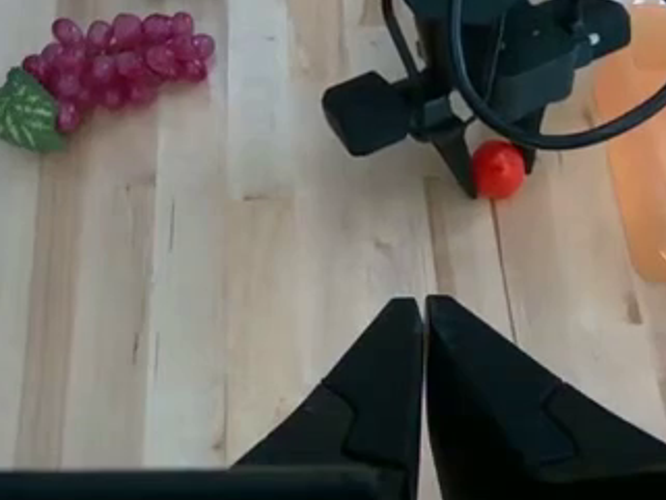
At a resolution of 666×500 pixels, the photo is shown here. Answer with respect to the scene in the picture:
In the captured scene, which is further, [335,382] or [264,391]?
[264,391]

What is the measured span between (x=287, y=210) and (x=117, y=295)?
118 mm

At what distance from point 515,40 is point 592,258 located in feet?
0.575

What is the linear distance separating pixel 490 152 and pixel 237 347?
20.0 cm

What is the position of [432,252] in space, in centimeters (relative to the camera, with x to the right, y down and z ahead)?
(6.5, 0.1, 44.0)

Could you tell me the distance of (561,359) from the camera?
416mm

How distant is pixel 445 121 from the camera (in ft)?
1.288

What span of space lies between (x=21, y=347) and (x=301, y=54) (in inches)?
10.60

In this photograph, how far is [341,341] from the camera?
41.6 cm

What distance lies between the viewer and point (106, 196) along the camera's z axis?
0.445 meters

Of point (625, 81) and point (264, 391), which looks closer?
point (264, 391)

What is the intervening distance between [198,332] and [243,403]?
0.167 ft

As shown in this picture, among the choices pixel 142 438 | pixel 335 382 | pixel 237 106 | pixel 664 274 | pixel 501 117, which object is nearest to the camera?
pixel 335 382

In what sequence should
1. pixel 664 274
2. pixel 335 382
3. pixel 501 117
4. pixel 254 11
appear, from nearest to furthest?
pixel 335 382 < pixel 501 117 < pixel 664 274 < pixel 254 11

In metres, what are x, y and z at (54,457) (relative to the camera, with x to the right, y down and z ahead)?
(-0.153, 0.114, 0.386)

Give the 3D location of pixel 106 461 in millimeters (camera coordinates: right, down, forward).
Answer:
(-125, 117, 386)

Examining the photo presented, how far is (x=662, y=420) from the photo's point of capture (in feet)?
1.328

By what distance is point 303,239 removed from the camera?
43.9 cm

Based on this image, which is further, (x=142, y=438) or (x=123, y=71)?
(x=123, y=71)

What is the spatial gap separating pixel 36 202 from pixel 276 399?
20.0 cm

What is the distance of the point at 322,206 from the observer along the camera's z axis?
44.9 cm

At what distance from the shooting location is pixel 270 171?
0.456 metres

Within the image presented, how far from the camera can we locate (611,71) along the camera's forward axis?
18.86 inches
